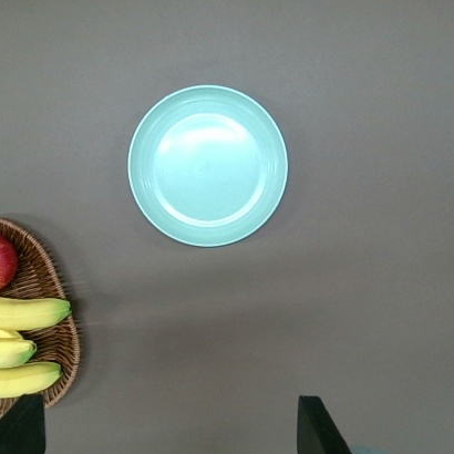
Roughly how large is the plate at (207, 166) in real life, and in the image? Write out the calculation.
Real span ~ 19.8 cm
Edges: (208, 85), (208, 246)
Span in pixels = 246 - 85 = 161 px
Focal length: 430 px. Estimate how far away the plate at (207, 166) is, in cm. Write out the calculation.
Depth = focal length * real span / span in pixels = 430 * 19.8 / 161 = 52.9 cm
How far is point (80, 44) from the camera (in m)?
0.536
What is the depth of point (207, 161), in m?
0.548
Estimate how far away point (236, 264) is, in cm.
57.1
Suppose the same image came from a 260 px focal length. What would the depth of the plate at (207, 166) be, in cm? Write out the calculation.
Depth = focal length * real span / span in pixels = 260 * 19.8 / 161 = 32.0 cm
